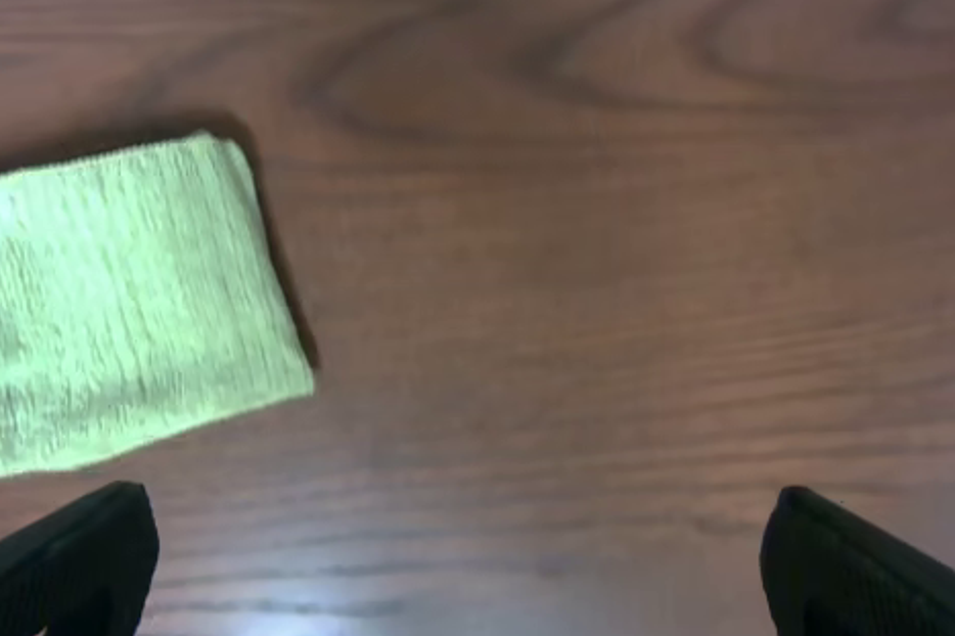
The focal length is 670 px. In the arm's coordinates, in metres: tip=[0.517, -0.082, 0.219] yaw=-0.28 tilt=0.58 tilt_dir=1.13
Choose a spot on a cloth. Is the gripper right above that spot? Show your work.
Cloth: at (70, 303)
Spot straight below the gripper: (398, 406)
Gap right in the picture ≈ -0.138 m
Gap up in the picture ≈ 0.043 m
Picture right, in the arm's axes = (cos(yaw), sin(yaw)) = (cos(-0.28), sin(-0.28)) = (0.961, -0.276)
Picture up, in the arm's axes = (-sin(yaw), cos(yaw)) = (0.276, 0.961)
Move = gap right × picture right + gap up × picture up = -0.138 × (0.961, -0.276) + 0.043 × (0.276, 0.961) = (-0.121, 0.079) m
New position = tip + move = (0.517, -0.082) + (-0.121, 0.079) = (0.396, -0.003) m
Distance to move = √((-0.121)² + 0.079²) = 0.145 m
Lined up (within 0.02 m)? 0.145 ≥ 0.02, so no
